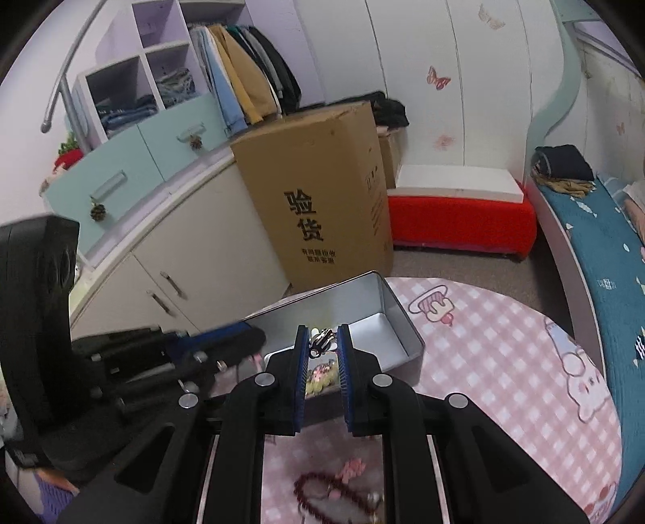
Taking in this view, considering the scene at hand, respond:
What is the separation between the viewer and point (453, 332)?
227mm

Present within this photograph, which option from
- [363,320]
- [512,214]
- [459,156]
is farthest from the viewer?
[459,156]

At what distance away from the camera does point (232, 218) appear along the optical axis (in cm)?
87.9

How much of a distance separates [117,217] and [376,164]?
35.99 inches

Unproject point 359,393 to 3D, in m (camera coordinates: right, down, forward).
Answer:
(0.012, 0.041, 0.076)

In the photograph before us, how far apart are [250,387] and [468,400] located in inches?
2.84

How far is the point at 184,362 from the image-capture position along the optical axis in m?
0.103

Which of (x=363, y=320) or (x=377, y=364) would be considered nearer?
(x=377, y=364)

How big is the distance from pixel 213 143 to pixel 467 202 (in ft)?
3.642

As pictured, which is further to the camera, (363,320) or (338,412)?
(363,320)

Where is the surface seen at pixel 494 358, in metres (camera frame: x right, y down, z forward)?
(0.167, 0.086, 0.191)

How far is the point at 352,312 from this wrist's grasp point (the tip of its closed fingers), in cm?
13.2

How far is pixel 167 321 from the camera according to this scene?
2.161 feet

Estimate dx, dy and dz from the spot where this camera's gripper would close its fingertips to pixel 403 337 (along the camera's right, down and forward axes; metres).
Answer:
(0.073, 0.026, 0.090)

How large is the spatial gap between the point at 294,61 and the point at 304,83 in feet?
0.486

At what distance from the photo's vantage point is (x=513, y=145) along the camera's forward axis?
0.923 m

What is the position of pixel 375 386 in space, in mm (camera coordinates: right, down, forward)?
(17, 38, 75)

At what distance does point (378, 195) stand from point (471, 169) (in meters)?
0.674

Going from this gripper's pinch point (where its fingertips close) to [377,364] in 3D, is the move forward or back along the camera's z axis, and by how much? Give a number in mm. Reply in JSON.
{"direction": "back", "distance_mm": 38}

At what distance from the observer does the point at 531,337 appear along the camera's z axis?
18.7cm

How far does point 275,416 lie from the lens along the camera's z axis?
0.067 metres

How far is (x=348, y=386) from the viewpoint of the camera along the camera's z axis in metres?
0.079

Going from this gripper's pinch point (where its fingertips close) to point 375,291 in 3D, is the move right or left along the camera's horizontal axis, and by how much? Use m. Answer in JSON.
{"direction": "right", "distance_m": 0.050}

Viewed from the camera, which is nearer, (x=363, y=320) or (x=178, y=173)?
(x=363, y=320)

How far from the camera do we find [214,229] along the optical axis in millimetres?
808

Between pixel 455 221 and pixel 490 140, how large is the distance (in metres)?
0.543

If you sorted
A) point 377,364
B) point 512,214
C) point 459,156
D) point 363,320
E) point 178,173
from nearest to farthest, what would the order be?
point 377,364
point 363,320
point 178,173
point 512,214
point 459,156
